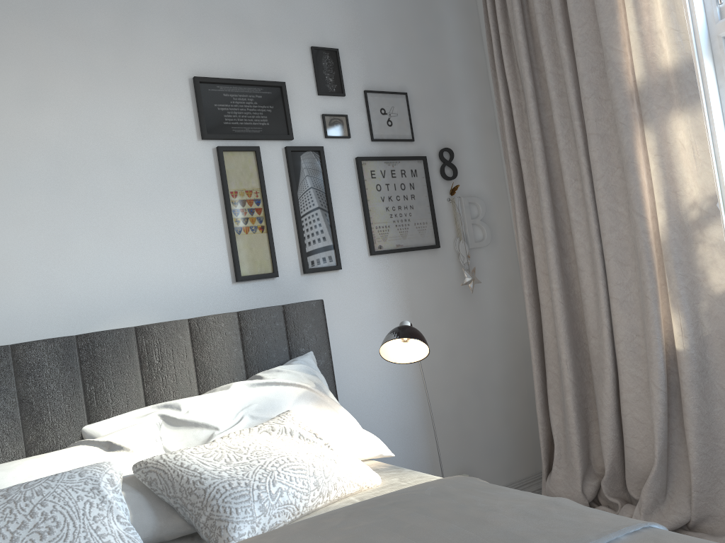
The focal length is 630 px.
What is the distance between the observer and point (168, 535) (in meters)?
1.42

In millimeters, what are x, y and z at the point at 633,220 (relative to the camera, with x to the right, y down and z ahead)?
(942, -219, 2184)

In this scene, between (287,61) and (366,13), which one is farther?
(366,13)

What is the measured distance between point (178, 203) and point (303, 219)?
19.0 inches

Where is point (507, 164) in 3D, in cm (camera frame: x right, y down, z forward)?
(62, -51, 269)

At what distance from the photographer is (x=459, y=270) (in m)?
2.86

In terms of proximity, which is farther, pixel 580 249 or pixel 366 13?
pixel 366 13

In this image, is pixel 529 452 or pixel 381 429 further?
pixel 529 452

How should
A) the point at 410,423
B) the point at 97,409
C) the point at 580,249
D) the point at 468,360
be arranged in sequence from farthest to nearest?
the point at 468,360, the point at 410,423, the point at 580,249, the point at 97,409

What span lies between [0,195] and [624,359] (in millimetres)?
2168

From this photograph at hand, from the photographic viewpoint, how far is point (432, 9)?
2.93 meters

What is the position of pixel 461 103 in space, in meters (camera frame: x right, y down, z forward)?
(0.47, -0.85, 2.97)

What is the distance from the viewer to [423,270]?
2750mm

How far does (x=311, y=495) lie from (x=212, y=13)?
181cm

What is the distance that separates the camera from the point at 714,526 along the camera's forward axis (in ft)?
7.03

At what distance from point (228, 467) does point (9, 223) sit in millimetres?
1102

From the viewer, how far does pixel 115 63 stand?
7.07 feet

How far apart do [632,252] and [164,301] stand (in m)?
1.67

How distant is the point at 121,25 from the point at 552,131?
1.68 metres

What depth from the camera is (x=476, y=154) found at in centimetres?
298

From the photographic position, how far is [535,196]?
8.55 feet

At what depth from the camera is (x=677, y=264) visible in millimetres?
2096

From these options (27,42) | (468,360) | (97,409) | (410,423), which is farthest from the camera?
(468,360)
